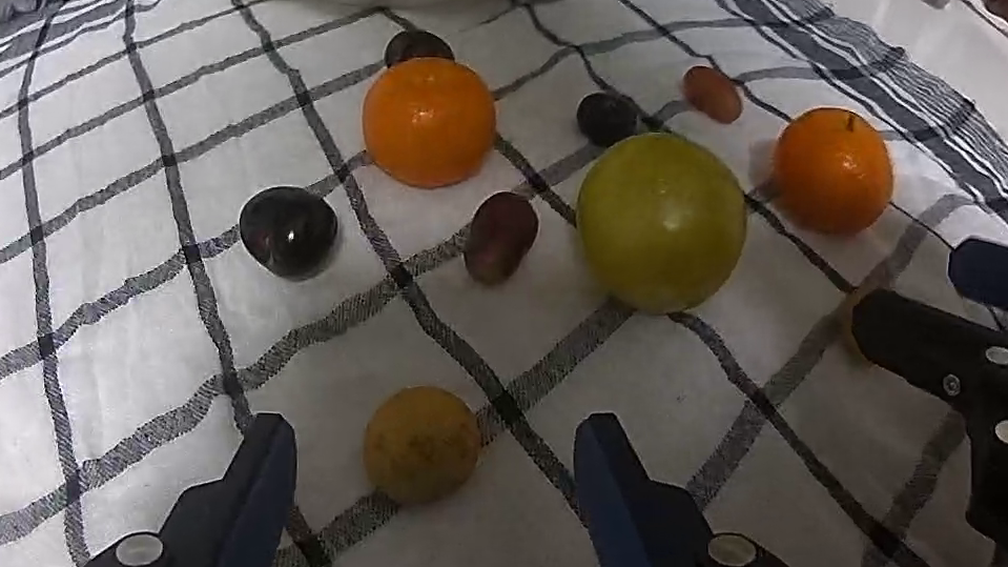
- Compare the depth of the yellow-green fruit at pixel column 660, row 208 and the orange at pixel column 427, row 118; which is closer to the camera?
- the yellow-green fruit
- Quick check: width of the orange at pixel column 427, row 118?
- approximately 4.3 cm
